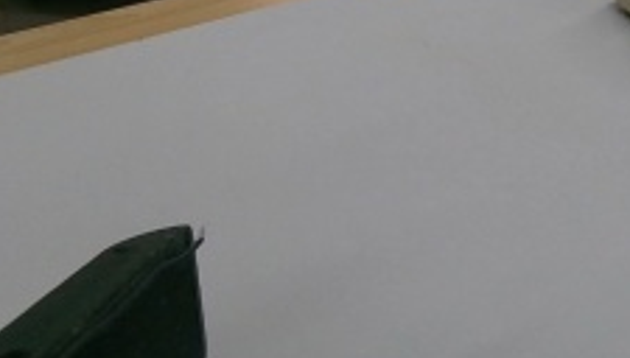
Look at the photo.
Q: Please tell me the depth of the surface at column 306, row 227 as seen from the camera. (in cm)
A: 27.1
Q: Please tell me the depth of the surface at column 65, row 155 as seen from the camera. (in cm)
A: 32.6
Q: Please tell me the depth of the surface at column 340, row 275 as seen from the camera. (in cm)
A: 24.9
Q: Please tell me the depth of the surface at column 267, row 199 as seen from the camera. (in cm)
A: 28.7
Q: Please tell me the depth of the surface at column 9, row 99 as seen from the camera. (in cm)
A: 36.8
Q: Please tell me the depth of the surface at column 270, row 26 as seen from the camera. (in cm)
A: 41.1
